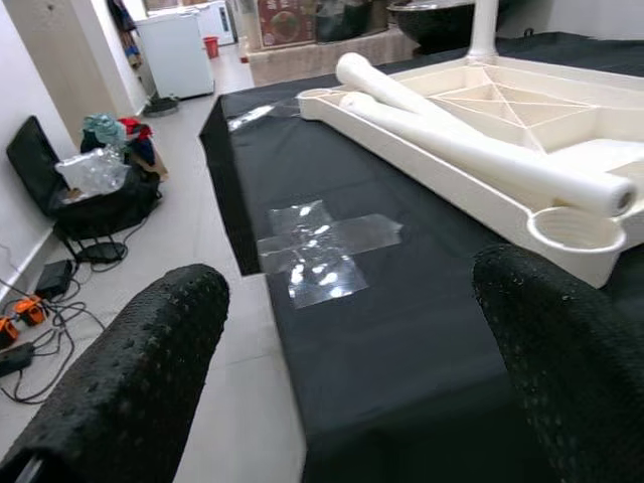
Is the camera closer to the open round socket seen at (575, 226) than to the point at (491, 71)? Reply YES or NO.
YES.

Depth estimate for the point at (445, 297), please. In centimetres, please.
27.8 cm.

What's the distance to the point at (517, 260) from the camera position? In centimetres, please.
8.6 cm.

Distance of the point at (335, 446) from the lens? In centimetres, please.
20.2 cm.

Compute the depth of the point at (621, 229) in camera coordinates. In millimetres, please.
248 mm.

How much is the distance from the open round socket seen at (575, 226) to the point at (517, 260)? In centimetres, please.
22.4 cm.

